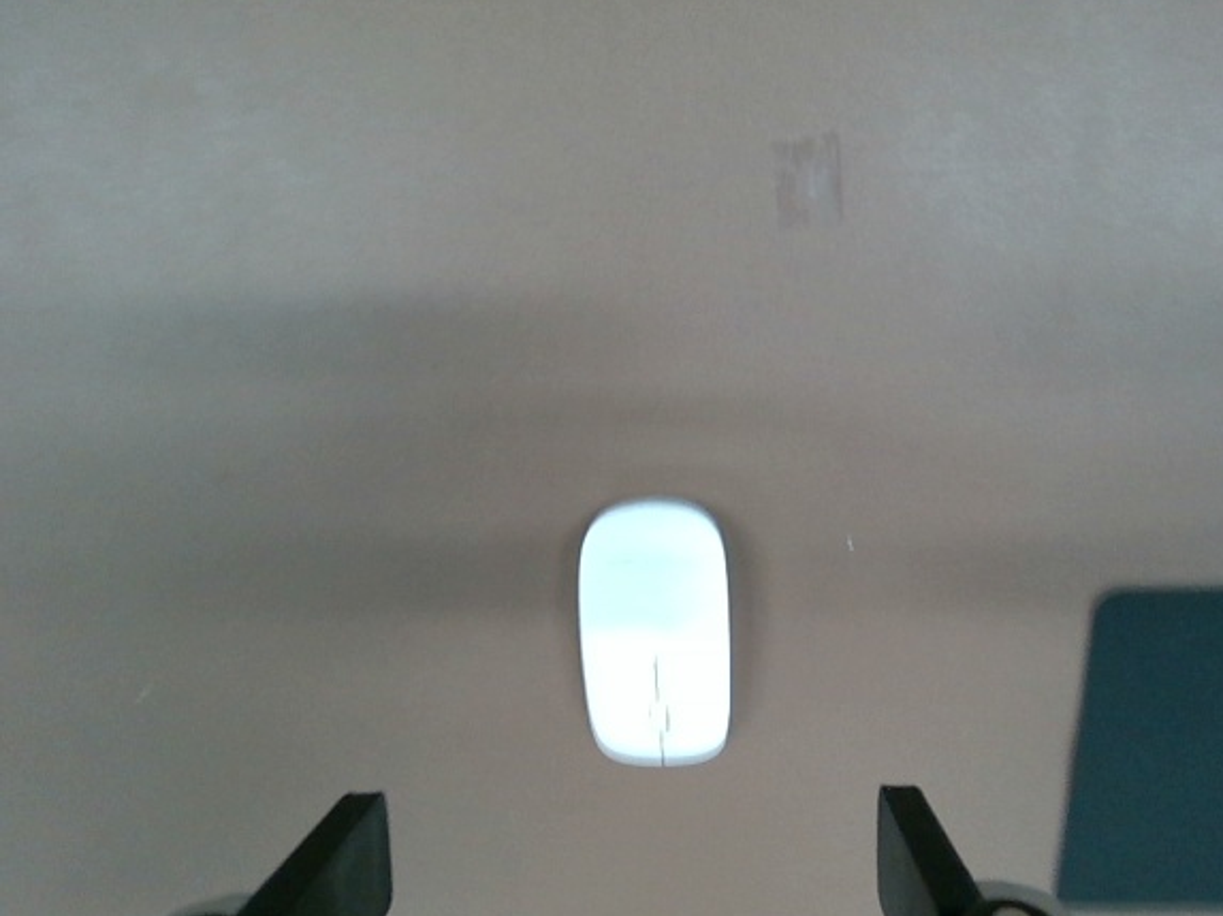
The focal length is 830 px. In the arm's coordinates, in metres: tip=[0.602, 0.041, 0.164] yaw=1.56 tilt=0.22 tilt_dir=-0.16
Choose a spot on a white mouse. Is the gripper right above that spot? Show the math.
White mouse: pixel (652, 558)
Spot straight below the gripper: (676, 527)
Gap right in the image ≈ -0.009 m
Gap up in the image ≈ -0.012 m
Image right, in the arm's axes = (cos(yaw), sin(yaw)) = (cos(1.56), sin(1.56)) = (0.011, 1.000)
Image up, in the arm's axes = (-sin(yaw), cos(yaw)) = (-1.000, 0.011)
Move = gap right * image right + gap up * image up = -0.009 * (0.011, 1.000) + (-0.012) * (-1.000, 0.011) = (0.012, -0.009) m
Goal = tip + move = (0.602, 0.041) + (0.012, -0.009) = (0.614, 0.032) m
Length of the move = sqrt(0.012^2 + (-0.009)^2) = 0.015 m
Lined up (within 0.02 m)? 0.015 < 0.02, so yes
